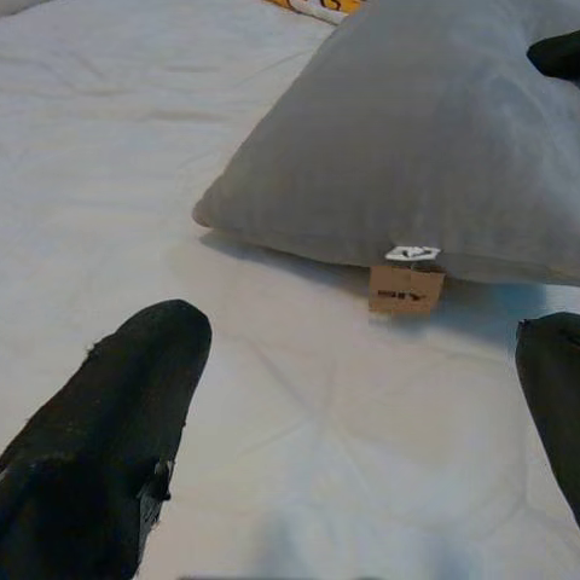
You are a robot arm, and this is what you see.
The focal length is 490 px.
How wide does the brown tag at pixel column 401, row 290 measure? Roughly 4.4 cm.
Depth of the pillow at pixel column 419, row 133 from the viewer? Roughly 27.7 cm.
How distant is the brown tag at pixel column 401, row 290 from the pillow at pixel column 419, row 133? Roughly 9.4 cm.
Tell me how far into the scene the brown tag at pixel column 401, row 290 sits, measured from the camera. Roughly 30.9 cm.
